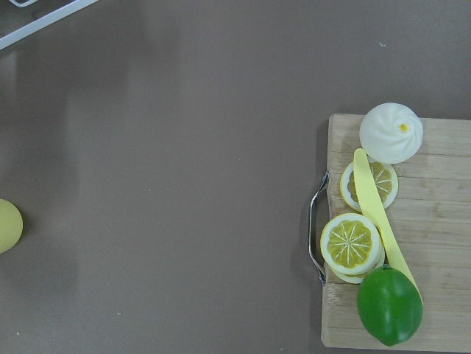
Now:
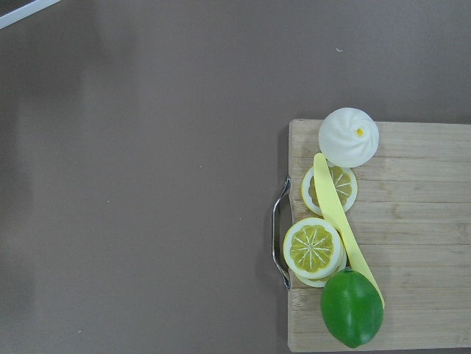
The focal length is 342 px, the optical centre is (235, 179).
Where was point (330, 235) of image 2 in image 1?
[368, 231]
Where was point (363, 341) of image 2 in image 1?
[400, 340]
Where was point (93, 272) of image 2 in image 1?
[133, 258]
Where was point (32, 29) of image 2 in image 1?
[81, 23]
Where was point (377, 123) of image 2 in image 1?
[421, 119]
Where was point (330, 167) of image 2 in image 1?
[371, 163]
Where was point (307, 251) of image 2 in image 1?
[345, 246]
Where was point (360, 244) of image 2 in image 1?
[399, 242]
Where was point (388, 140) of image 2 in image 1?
[432, 137]
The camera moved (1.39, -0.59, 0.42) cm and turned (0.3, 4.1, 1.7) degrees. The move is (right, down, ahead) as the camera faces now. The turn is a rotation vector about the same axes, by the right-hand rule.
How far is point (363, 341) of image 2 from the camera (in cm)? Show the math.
In image 1: (400, 340)
Lens distortion: small
Corrected for the turn = (400, 340) rotated by (-0.3, -4.1, -1.7) degrees = (376, 333)
Parallax in x = 376 - 363 = 13 px
Pixels from centre = 376 - 235 = 141 px
Depth = (focal length * move right - pixels from centre * move ahead) / parallax = (342 * 1.39 - 141 * 0.42) / 13 = (475.38 - 59.22) / 13 = 416.16 / 13 = 32.0 cm
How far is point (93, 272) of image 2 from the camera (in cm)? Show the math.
In image 1: (133, 258)
Lens distortion: small
Corrected for the turn = (133, 258) rotated by (-0.3, -4.1, -1.7) degrees = (108, 265)
Parallax in x = 108 - 93 = 15 px
Pixels from centre = 108 - 235 = -127 px
Depth = (focal length * move right - pixels from centre * move ahead) / parallax = (342 * 1.39 - (-127) * 0.42) / 15 = (475.38 - (-53.34)) / 15 = 528.72 / 15 = 35.2 cm
